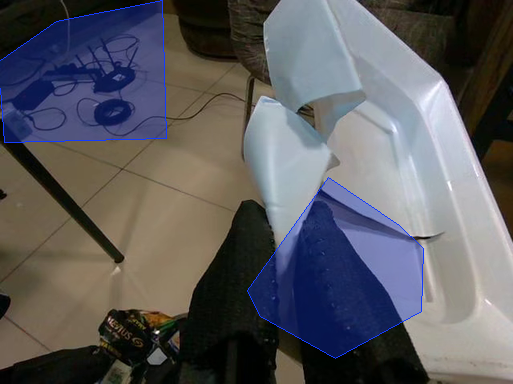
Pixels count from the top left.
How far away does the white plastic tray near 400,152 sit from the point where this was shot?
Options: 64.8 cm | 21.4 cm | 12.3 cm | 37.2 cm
21.4 cm
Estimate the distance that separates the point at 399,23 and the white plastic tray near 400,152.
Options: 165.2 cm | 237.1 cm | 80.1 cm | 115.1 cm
80.1 cm
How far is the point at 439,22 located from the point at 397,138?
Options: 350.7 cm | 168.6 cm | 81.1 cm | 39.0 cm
81.1 cm
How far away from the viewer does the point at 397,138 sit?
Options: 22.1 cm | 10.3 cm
22.1 cm
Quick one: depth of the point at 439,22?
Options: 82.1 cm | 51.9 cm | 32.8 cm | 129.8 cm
82.1 cm
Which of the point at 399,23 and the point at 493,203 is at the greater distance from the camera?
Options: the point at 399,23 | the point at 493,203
the point at 399,23
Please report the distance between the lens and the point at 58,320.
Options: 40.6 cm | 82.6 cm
82.6 cm
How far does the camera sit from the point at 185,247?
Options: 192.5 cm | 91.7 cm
91.7 cm
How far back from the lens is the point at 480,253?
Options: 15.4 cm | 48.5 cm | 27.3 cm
15.4 cm
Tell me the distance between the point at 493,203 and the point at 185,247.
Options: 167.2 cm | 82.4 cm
82.4 cm
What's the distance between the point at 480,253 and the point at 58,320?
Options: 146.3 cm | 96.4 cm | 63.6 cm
96.4 cm
